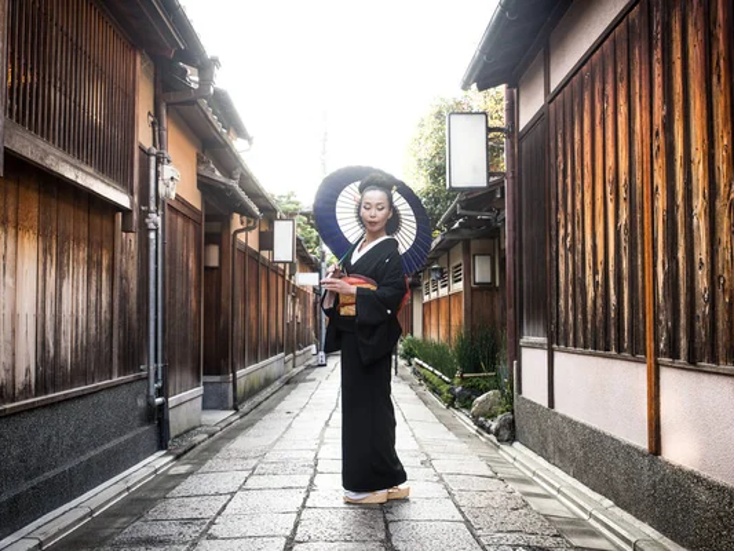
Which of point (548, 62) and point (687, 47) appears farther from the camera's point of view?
point (548, 62)

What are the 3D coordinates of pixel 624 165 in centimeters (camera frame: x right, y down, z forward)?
(198, -84, 580)

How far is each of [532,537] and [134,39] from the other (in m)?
6.34

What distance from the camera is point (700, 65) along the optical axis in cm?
438

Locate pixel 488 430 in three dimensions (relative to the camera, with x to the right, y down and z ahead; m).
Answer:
(1.66, 2.12, 10.38)

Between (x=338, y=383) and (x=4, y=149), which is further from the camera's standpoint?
(x=338, y=383)

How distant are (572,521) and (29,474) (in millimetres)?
3990

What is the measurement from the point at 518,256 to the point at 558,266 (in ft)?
6.12

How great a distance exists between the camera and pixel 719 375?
13.7ft

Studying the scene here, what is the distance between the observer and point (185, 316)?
11.3 meters

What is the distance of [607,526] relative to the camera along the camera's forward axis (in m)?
5.37

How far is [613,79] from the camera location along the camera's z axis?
605 cm

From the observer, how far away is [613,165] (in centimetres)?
606

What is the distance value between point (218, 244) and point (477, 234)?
5.45 m

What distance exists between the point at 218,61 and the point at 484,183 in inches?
148

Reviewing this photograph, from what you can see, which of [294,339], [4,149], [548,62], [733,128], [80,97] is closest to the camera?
[733,128]

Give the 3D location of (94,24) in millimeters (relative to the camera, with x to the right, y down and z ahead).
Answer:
(-2485, -2292, 7012)

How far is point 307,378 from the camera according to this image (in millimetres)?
22487

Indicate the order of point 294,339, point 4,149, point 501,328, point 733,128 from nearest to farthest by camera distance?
point 733,128 → point 4,149 → point 501,328 → point 294,339

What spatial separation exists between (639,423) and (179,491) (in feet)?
13.0

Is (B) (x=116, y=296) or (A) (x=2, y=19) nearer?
(A) (x=2, y=19)

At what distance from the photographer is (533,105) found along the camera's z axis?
9001 millimetres

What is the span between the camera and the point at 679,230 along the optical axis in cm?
466
